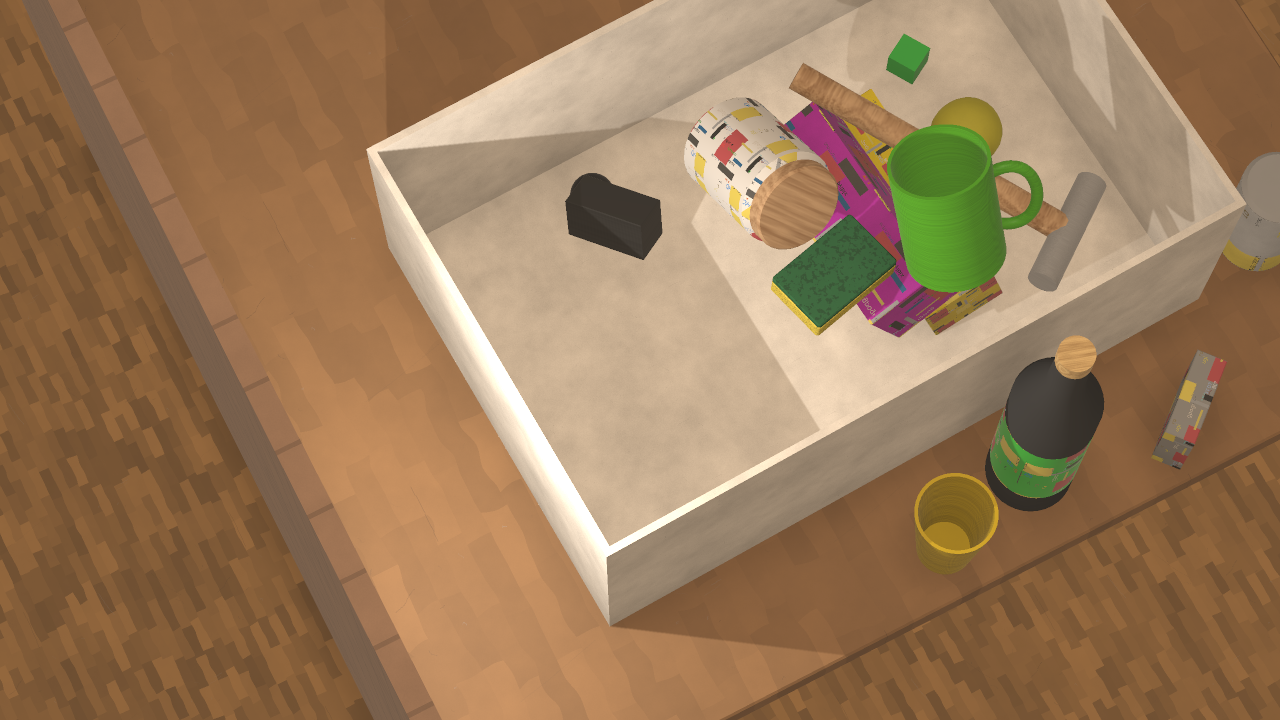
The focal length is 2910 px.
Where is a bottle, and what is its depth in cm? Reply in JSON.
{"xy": [1046, 428], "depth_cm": 232.9}
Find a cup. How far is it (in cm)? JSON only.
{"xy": [953, 521], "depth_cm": 250.5}
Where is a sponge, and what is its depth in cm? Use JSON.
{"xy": [833, 274], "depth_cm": 240.6}
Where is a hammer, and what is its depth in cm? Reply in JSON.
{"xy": [1010, 196], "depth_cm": 247.5}
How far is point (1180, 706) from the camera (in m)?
3.395
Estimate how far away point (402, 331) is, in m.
2.573
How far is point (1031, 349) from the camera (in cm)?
241.8
